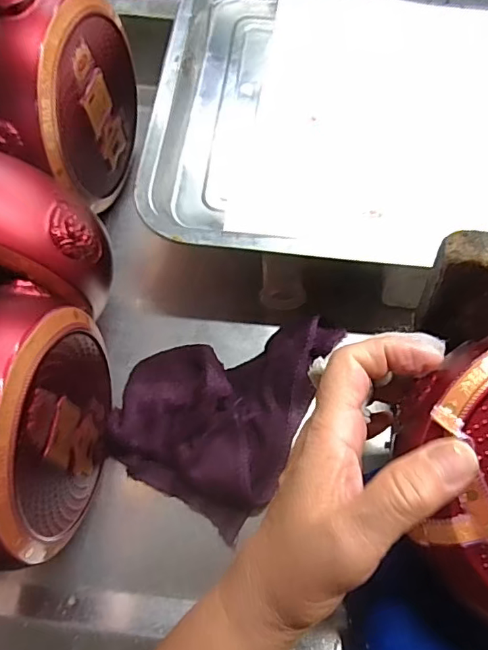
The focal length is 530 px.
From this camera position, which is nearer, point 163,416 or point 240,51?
point 163,416

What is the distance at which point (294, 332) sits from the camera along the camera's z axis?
352mm

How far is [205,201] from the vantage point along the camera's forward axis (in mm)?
359

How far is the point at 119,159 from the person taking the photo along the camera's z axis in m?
0.411

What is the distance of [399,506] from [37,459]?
16.6 cm

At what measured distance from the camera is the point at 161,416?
0.333 metres

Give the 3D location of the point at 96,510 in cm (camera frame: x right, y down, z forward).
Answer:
(-9.1, 11.6, 32.4)

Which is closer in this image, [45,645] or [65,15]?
[45,645]

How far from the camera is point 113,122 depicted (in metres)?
0.397

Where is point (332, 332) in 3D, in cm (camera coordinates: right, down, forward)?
(6.3, 0.6, 36.5)

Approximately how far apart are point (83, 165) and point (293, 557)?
0.283 meters

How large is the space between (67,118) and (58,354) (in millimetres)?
162

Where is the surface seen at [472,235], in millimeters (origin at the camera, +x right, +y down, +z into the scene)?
(103, -39, 234)

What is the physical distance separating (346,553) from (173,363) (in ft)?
0.670

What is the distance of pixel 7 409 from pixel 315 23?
1.202 feet

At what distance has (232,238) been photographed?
32.3 centimetres

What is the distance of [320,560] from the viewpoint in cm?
18.2

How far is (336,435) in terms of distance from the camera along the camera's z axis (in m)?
0.212

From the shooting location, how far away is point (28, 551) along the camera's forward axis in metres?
0.244

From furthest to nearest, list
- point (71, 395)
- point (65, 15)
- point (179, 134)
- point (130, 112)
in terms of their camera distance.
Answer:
point (130, 112) → point (179, 134) → point (65, 15) → point (71, 395)

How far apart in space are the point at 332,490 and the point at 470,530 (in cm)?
6.1

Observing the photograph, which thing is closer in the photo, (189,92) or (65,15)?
(65,15)

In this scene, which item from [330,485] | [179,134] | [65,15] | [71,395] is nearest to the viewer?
[330,485]
